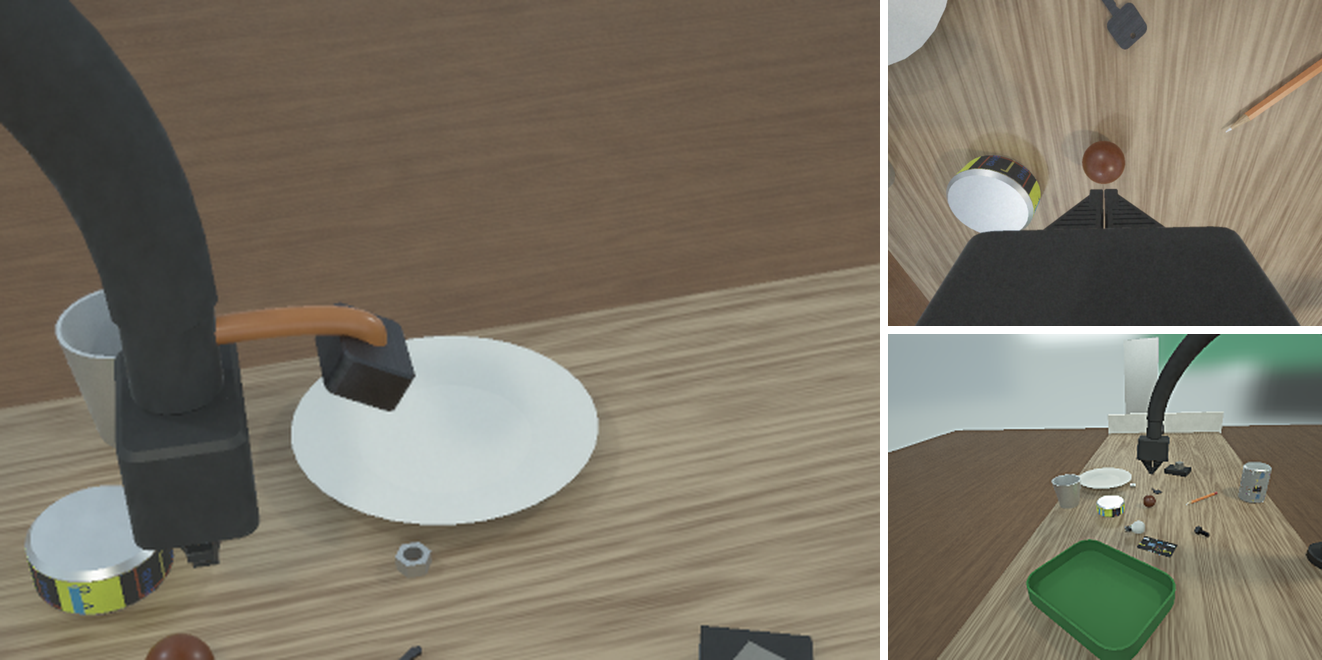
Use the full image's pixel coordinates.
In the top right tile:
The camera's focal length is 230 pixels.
Your fingertips get to the pencil if you move the hand 145 mm to the right, 36 mm up and 87 mm forward.
The end effector points straight at the key after shifting 17 mm to the right and 86 mm up.
For alignment with the can, the direction of travel is left.
From the fingertips, the distance to the ball comes to 66 mm.
